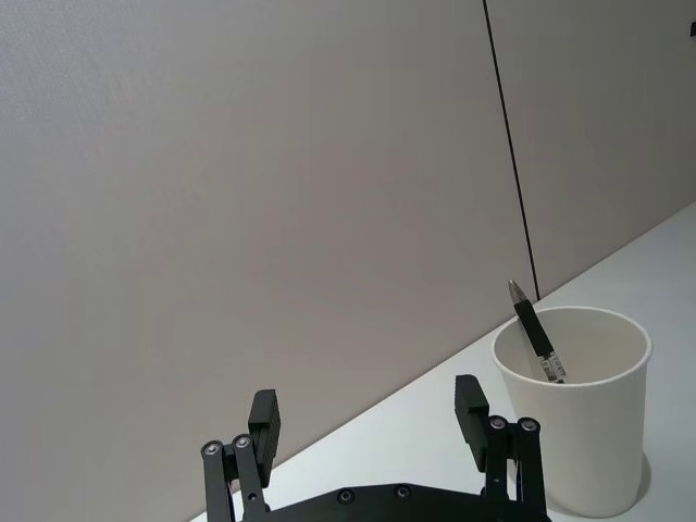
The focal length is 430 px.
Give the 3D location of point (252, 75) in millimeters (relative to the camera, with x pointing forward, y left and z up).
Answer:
(346, 79, 145)

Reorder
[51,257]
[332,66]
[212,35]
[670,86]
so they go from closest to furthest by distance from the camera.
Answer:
1. [51,257]
2. [212,35]
3. [332,66]
4. [670,86]

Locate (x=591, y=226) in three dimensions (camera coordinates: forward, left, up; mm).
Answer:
(578, -328, 38)

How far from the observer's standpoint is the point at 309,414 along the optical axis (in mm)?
411

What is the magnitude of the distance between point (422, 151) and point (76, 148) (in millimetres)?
300

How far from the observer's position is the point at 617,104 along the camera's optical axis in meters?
0.568

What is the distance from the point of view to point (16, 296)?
0.290m

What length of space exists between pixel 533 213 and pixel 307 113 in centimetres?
31.1

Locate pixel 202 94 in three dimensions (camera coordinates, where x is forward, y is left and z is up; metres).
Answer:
(0.330, 0.114, 0.124)

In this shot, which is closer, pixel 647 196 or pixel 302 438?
pixel 302 438

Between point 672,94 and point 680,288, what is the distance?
0.321m

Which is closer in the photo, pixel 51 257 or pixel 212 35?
pixel 51 257

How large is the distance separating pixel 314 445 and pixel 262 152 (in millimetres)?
279

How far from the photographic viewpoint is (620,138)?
1.905ft

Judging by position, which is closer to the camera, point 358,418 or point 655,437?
point 655,437

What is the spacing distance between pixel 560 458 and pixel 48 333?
0.353 metres

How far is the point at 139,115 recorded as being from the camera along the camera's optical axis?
31.2cm

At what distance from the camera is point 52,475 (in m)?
0.313

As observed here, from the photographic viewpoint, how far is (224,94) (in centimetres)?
33.8

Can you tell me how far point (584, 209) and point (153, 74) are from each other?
0.528 meters

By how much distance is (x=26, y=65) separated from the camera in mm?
278

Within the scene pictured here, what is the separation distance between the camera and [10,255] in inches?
11.25

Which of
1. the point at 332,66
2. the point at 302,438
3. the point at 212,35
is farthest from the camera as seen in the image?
the point at 302,438
